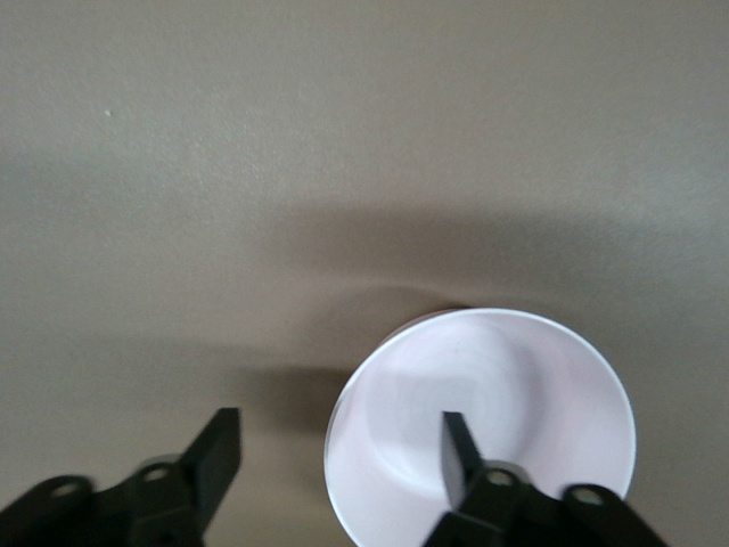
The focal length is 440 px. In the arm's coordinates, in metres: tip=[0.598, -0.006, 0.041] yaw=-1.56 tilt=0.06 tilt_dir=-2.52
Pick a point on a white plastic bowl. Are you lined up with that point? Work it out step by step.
White plastic bowl: pixel (542, 403)
Going straight down, the gripper lands at: (342, 410)
Gap right in the image ≈ 0.096 m
Gap up in the image ≈ -0.005 m
Image right, in the arm's axes = (cos(yaw), sin(yaw)) = (cos(-1.56), sin(-1.56)) = (0.011, -1.000)
Image up, in the arm's axes = (-sin(yaw), cos(yaw)) = (1.000, 0.011)
Move = gap right * image right + gap up * image up = 0.096 * (0.011, -1.000) + (-0.005) * (1.000, 0.011) = (-0.004, -0.096) m
New position = tip + move = (0.598, -0.006) + (-0.004, -0.096) = (0.594, -0.102) m
Distance to move = sqrt((-0.004)^2 + (-0.096)^2) = 0.096 m
Lined up (within 0.02 m)? 0.096 >= 0.02, so no
